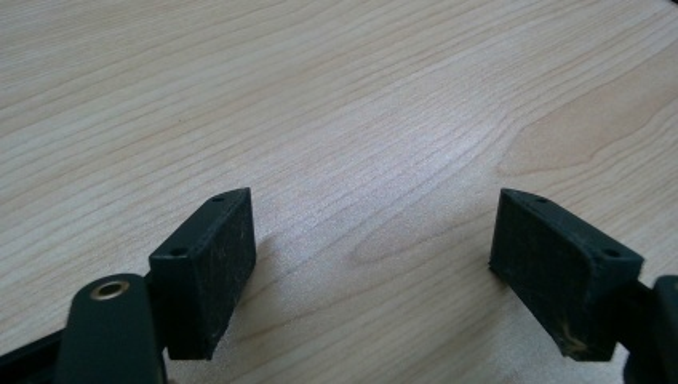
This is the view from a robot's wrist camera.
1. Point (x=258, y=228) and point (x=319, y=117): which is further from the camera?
point (x=319, y=117)
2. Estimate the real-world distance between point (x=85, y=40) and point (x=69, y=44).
0.7cm
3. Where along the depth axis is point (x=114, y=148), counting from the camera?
12.6cm
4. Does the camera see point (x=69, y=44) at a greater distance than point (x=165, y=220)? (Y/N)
Y
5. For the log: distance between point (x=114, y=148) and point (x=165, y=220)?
3.9cm
